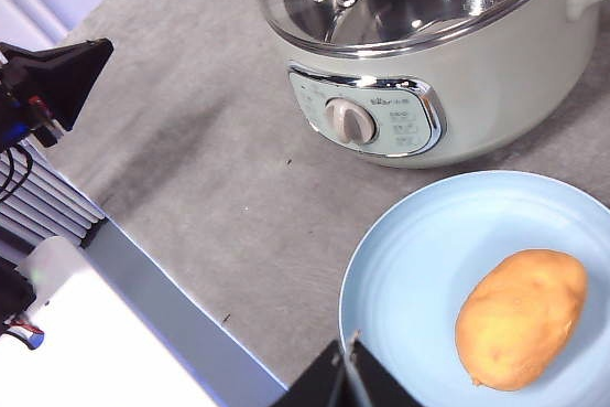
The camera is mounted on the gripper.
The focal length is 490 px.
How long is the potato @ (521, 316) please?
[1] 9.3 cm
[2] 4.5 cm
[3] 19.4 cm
[1] 9.3 cm
